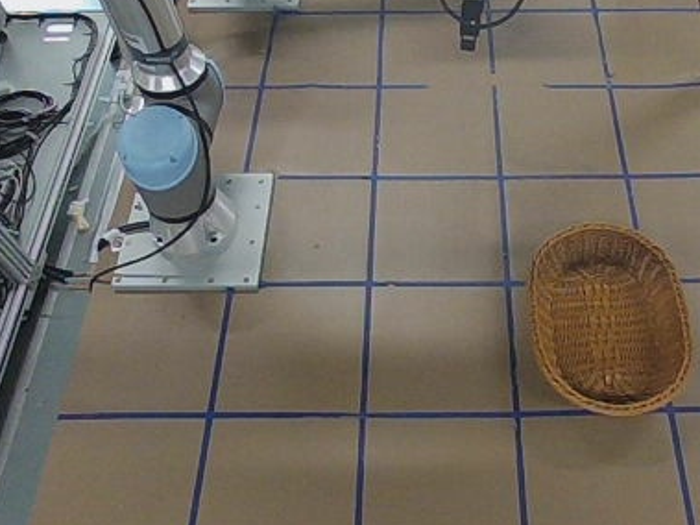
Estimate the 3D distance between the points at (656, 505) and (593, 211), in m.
0.54
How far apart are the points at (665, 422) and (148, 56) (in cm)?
96.6
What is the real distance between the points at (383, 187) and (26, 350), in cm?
139.1
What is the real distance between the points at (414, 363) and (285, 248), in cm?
33.0
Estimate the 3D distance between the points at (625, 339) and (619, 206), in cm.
28.9
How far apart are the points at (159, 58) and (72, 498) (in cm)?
66.9
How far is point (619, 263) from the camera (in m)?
1.17
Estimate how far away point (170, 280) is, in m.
1.18
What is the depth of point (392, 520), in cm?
98.3
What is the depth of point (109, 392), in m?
1.08
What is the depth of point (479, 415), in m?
1.06
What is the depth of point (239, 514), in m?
0.99
